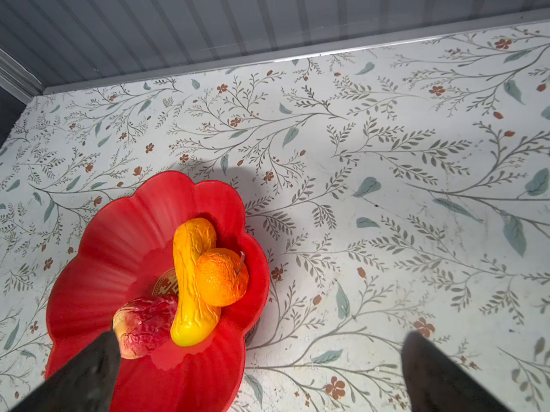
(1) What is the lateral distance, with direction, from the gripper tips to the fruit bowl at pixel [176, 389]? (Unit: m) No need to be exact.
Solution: Left by 0.08m
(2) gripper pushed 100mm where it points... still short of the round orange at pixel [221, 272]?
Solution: Yes
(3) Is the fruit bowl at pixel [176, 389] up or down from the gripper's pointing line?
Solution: Down
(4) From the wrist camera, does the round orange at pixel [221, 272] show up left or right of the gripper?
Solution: Left
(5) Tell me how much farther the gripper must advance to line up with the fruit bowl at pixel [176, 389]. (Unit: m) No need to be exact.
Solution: 0.10m
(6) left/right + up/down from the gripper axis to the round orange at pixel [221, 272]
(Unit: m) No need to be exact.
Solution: Left by 0.03m / down by 0.09m
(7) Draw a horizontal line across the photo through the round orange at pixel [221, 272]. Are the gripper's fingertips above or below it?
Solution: Below
